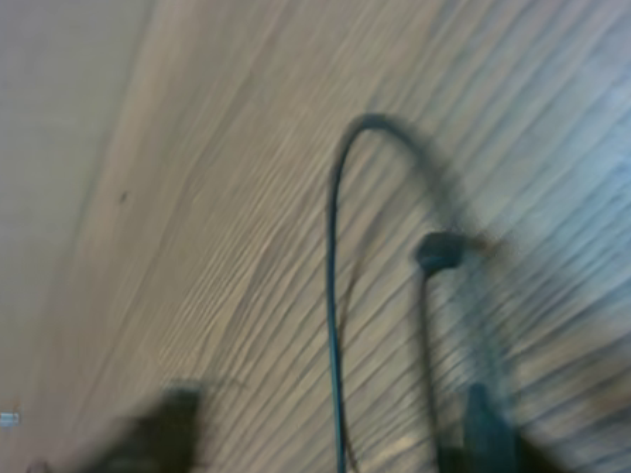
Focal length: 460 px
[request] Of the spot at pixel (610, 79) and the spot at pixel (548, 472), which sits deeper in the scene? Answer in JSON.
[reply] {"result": "spot at pixel (610, 79)"}
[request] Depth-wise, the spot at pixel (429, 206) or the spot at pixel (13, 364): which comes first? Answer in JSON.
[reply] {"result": "spot at pixel (429, 206)"}
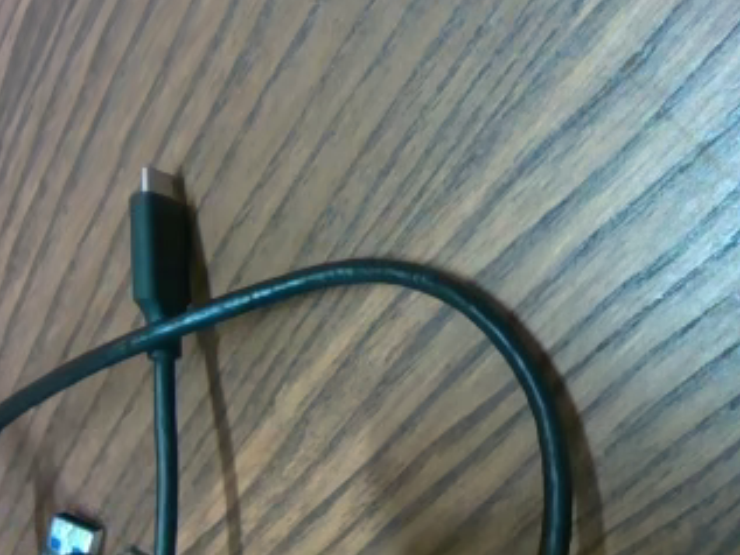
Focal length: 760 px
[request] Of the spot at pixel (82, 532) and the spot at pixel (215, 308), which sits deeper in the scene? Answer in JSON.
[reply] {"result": "spot at pixel (82, 532)"}
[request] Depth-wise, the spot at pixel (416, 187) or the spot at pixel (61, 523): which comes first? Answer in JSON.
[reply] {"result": "spot at pixel (416, 187)"}
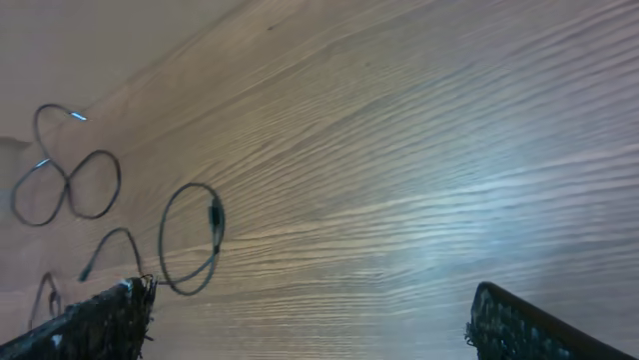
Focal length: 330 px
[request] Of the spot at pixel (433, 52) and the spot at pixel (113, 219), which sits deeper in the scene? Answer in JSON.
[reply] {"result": "spot at pixel (113, 219)"}
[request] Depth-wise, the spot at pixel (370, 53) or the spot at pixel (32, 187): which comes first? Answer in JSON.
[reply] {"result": "spot at pixel (370, 53)"}
